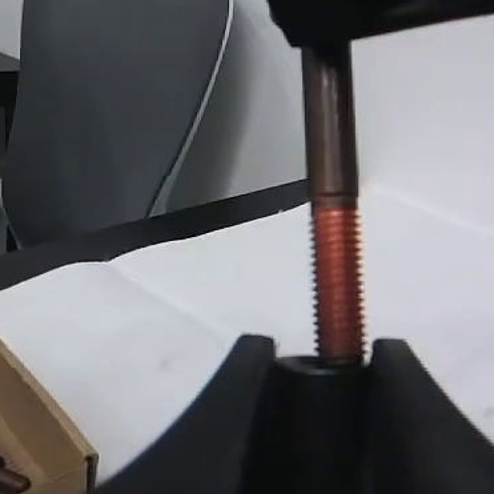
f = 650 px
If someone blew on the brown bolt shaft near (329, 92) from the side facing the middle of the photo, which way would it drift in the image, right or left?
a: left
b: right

b

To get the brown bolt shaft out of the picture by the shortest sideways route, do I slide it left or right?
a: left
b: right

b

